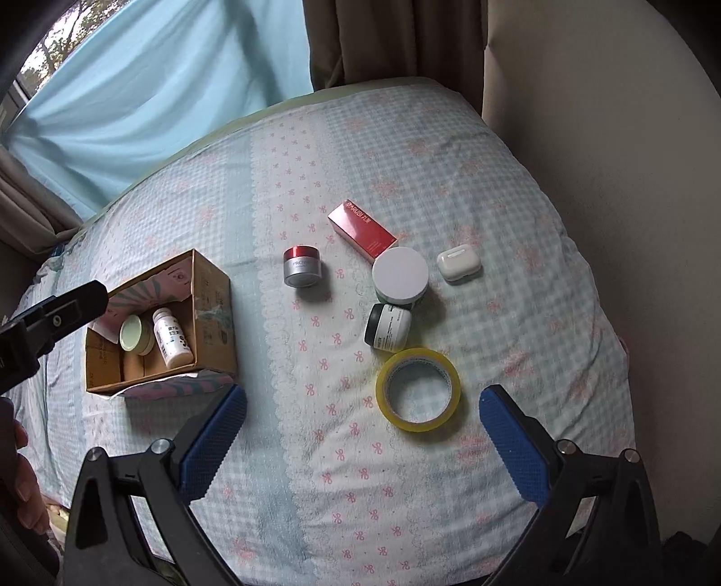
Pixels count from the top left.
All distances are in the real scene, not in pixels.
Going straight from point column 168, row 405 to point column 510, row 199 covers 675 mm.
The estimated depth of point column 510, row 199 from the camera is 389 mm.
The distance from the camera to point column 162, row 284 is 363 mm.
Point column 438, row 513 has a depth from the camera of 262 mm.
When point column 168, row 405 and point column 412, row 107 are compared by distance to the camera, the closer is point column 168, row 405.
Point column 192, row 378 lies at roughly 304 mm from the camera.
Point column 138, row 201 sits 559 mm from the camera.
